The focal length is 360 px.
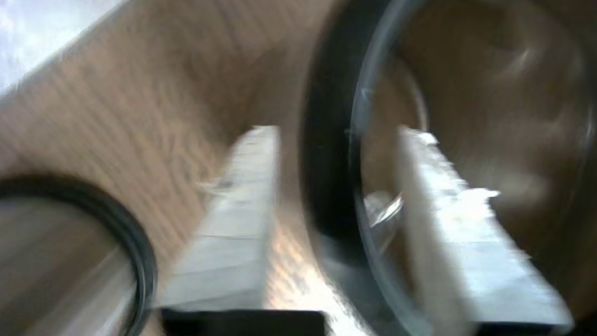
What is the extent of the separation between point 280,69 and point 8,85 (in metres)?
0.28

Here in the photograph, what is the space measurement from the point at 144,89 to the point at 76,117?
2.99 inches

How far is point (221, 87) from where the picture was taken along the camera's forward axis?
41.9 centimetres

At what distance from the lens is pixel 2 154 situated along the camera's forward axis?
14.92 inches

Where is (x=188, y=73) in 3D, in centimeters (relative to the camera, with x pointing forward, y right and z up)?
(41.0, -12.3, 10.7)

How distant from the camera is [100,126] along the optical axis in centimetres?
39.6

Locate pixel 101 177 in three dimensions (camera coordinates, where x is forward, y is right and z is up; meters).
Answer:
(0.399, -0.214, -0.011)

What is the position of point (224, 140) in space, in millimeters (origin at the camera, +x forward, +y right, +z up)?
(422, -85, 32)

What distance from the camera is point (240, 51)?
1.379ft

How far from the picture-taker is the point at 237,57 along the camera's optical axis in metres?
0.42

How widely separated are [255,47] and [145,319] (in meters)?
0.32

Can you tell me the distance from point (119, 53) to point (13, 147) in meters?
0.14

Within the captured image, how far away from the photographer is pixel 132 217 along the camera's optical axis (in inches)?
15.87

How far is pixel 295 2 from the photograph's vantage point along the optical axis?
42.9 centimetres

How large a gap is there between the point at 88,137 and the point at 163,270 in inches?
6.52

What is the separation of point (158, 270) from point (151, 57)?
0.24 m

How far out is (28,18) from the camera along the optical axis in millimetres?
376

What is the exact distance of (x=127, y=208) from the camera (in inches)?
15.98
